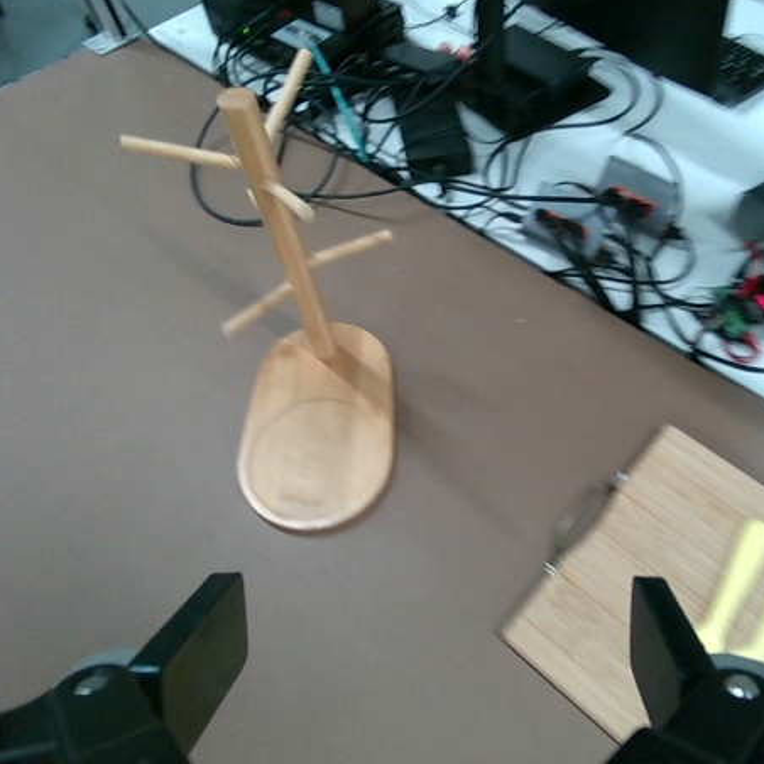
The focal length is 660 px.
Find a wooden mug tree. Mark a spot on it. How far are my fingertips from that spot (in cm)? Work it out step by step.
Where the fingertips would meet: pixel (437, 613), depth ≈ 16.4 cm
Wooden mug tree: pixel (316, 442), depth ≈ 59.6 cm
Forward = object depth - fingertip depth = 59.6 - 16.4 = 43.2 cm
Right of the fingertips ≈ -13.7 cm
Down from the fingertips ≈ 0.7 cm
Straight-line distance = √(forward² + right² + down²) = √(43.2² + (-13.7)² + 0.7²) = 45.3 cm
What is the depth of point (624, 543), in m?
0.532
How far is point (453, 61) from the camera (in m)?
0.898
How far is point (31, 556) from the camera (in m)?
0.547
